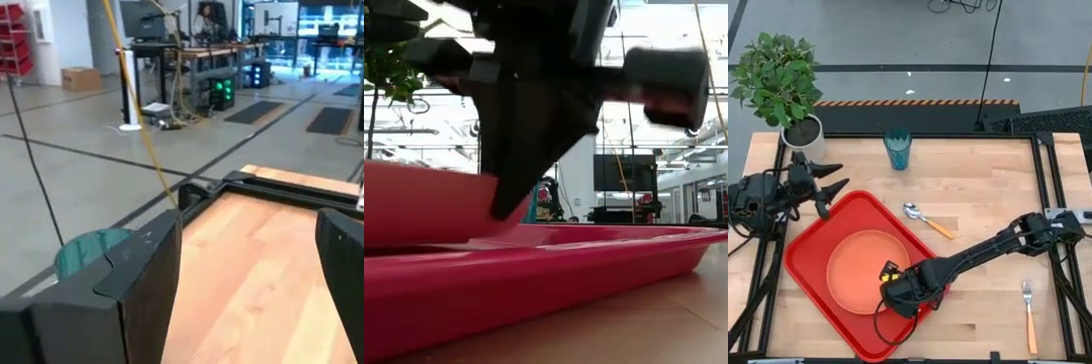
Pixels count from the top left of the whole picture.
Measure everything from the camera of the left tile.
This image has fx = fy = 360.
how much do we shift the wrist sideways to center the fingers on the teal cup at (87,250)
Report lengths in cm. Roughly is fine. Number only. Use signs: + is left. 14
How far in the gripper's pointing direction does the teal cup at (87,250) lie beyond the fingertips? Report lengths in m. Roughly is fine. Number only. 0.22
